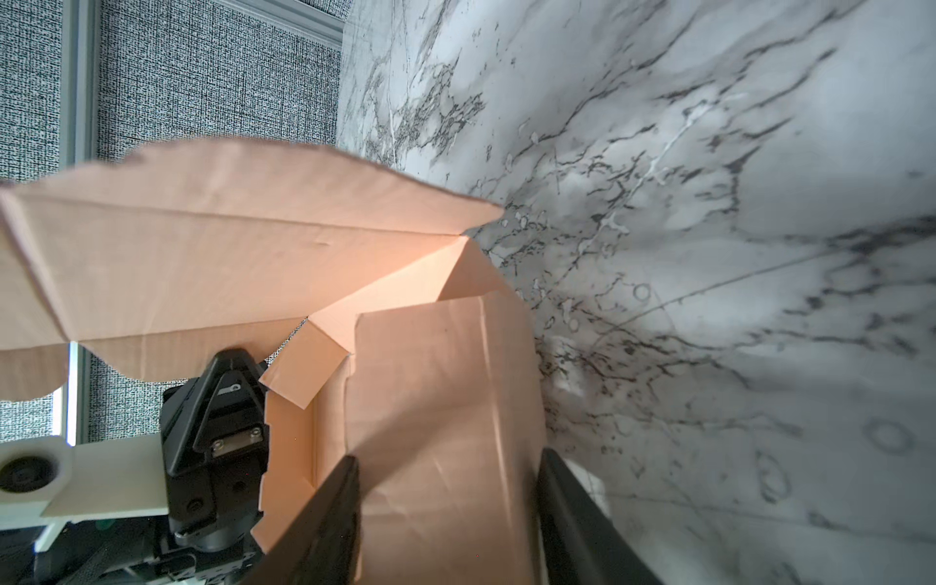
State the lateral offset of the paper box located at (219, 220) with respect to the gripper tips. Looks like 0.051 m to the left.
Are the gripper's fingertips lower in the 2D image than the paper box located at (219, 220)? Yes.
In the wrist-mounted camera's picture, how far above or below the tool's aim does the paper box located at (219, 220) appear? 0.068 m up relative to the gripper axis.
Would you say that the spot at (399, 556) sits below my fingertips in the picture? Yes.
